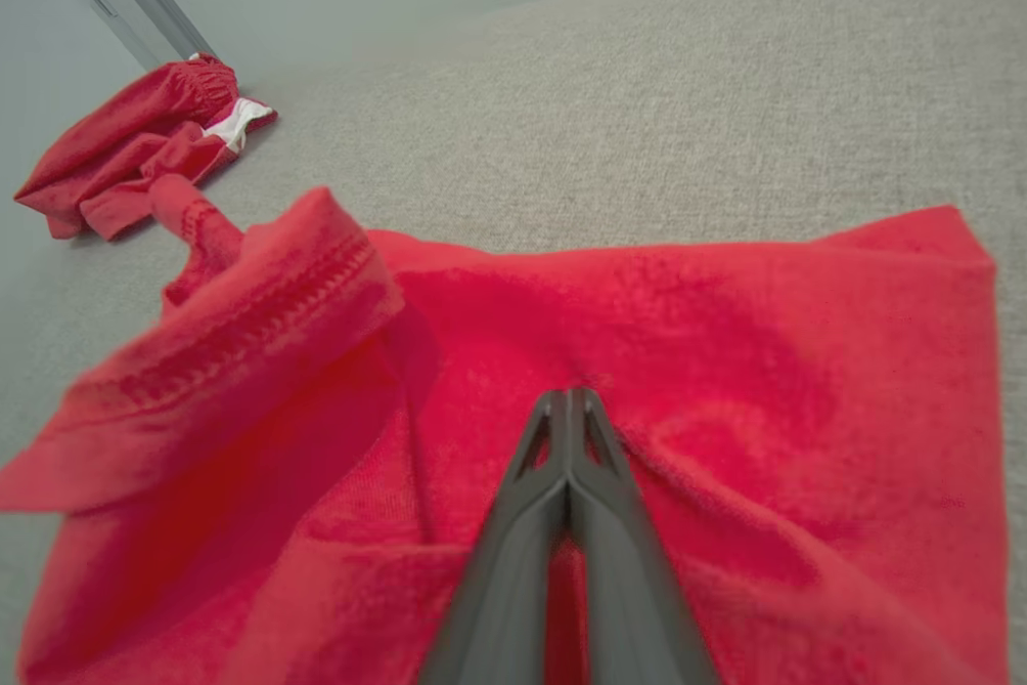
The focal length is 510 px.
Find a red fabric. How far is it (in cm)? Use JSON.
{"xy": [136, 142], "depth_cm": 30.2}
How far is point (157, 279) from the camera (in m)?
0.25
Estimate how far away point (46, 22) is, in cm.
63.1
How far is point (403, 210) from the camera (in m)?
0.21
